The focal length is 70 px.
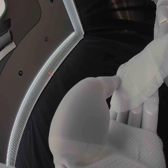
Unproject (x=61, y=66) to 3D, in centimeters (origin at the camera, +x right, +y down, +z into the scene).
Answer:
(-41.0, -25.2, 127.6)

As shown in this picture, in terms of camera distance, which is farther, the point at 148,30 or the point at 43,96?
the point at 43,96

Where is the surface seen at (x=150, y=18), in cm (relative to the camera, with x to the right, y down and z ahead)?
(81.6, -72.1, 50.2)

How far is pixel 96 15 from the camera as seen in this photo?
106.9cm

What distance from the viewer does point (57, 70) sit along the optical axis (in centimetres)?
127.5

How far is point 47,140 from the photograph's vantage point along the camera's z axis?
723 millimetres

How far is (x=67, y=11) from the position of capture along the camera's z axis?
1115 millimetres

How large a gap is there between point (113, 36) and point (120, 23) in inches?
8.51

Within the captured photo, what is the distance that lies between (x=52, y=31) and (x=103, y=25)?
0.908 meters

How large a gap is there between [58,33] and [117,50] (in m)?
1.037

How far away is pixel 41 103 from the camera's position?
108.1cm

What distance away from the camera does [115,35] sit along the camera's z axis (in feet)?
3.352

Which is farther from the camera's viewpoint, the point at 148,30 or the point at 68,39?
the point at 68,39

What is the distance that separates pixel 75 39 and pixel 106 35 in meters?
0.628

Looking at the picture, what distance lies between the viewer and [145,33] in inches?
26.91

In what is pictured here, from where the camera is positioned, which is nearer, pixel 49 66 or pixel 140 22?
pixel 140 22

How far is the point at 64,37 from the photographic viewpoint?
49.52 inches
